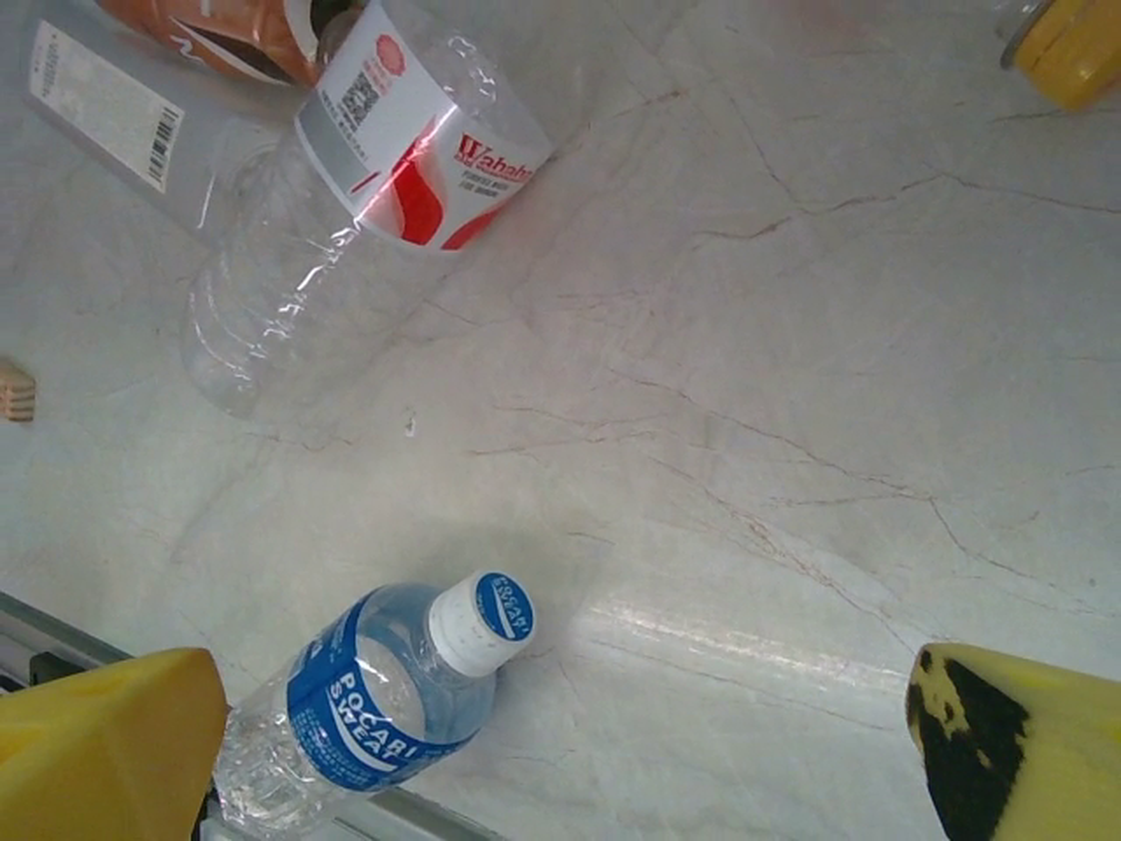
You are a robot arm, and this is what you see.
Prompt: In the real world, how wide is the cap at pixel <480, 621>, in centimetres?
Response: 3.4 cm wide.

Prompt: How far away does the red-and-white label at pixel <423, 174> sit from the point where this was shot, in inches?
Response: I'd say 8.1 in.

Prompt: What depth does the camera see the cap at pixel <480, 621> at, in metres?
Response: Approximately 0.216 m.

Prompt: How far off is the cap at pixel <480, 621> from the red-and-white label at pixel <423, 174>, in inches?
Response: Around 5.4 in, point to point.

